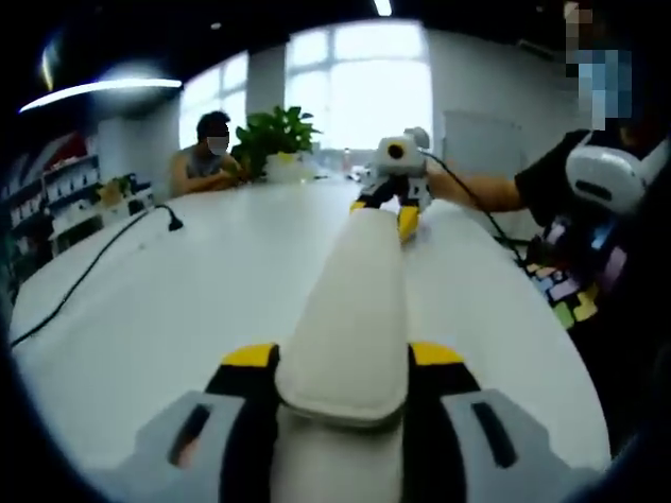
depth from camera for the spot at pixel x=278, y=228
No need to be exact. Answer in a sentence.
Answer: Seen from the camera, the spot at pixel x=278, y=228 lies at a depth of 14 in.
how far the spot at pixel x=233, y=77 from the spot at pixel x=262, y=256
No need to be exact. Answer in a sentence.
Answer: The distance of the spot at pixel x=233, y=77 from the spot at pixel x=262, y=256 is about 140 in.
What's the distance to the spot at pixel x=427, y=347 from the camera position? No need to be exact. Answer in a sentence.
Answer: The estimated depth of the spot at pixel x=427, y=347 from the camera is 4 in.
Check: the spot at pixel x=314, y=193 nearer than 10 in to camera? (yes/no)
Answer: no
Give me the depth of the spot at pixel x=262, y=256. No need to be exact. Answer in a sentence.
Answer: The photo places the spot at pixel x=262, y=256 at a depth of 10 in.
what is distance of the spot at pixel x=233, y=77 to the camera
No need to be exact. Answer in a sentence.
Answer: The camera depth at the spot at pixel x=233, y=77 is 89 in.
